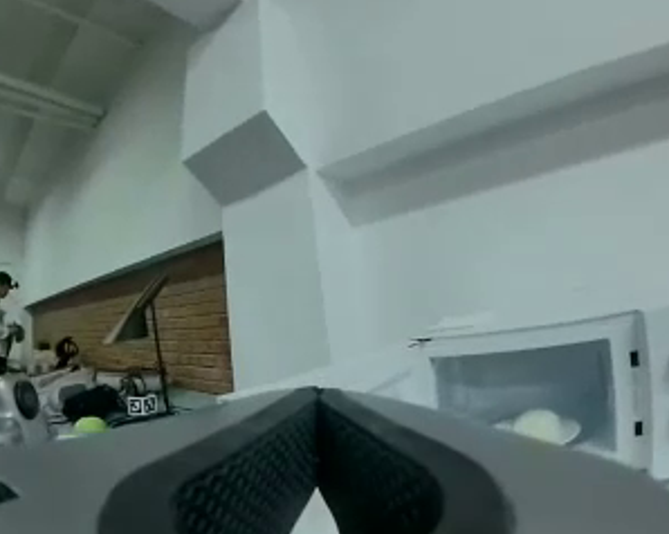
### Work out how far the microwave at pixel (566, 382) is from the camera's viewpoint. Report lengths in cm.
48.8

### The spot at pixel (34, 129) nearer to the lens than the spot at pixel (335, 328)? Yes or no?
No.

### Between the spot at pixel (292, 115) and the spot at pixel (41, 106), which is nearer the lens?
spot at pixel (292, 115)

